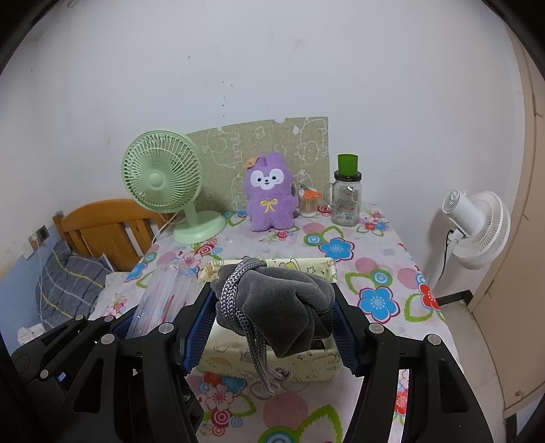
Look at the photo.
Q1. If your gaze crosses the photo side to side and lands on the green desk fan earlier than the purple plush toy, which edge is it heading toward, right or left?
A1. right

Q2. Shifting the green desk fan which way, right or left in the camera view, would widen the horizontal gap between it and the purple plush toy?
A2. left

